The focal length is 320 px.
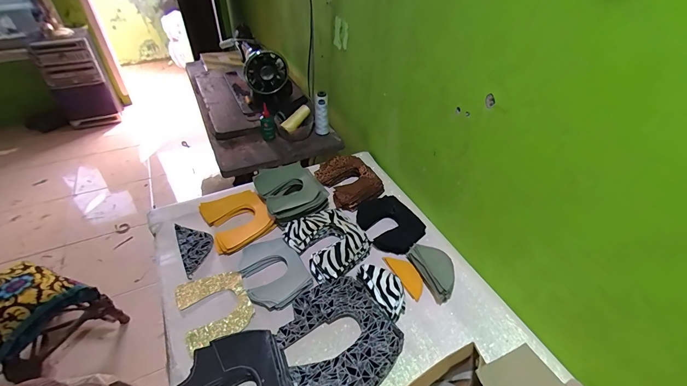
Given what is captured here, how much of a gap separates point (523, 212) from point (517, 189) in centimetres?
4.3

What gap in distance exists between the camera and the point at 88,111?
2.260m

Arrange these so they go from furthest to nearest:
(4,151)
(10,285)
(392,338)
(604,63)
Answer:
1. (4,151)
2. (10,285)
3. (392,338)
4. (604,63)

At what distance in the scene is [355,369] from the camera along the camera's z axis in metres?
0.518

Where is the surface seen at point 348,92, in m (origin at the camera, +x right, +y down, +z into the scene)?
(0.015, -0.324, 1.036)

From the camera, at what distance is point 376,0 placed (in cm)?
74.5

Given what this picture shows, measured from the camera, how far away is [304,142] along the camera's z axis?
1018 millimetres

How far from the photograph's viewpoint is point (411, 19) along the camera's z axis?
680 millimetres

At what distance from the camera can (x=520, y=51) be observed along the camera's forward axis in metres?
0.472

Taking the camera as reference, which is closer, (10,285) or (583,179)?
(583,179)

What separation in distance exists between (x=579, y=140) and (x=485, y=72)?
0.181 metres

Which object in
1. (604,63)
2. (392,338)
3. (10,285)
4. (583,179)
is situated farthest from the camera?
(10,285)

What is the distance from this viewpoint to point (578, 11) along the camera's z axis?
0.387 m

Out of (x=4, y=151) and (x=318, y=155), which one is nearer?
(x=318, y=155)

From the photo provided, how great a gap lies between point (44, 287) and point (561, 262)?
1398mm

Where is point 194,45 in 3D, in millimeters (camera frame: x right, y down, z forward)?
(-1102, -1094, 2396)

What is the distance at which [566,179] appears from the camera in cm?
47.9

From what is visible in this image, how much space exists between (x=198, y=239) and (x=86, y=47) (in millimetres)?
2121

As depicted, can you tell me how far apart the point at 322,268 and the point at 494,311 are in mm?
344

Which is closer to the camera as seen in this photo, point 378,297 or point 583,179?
point 583,179

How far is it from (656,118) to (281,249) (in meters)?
0.618

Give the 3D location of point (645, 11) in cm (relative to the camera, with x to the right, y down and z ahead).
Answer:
(31.3, -18.8, 33.5)

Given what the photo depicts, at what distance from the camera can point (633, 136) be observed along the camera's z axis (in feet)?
1.284
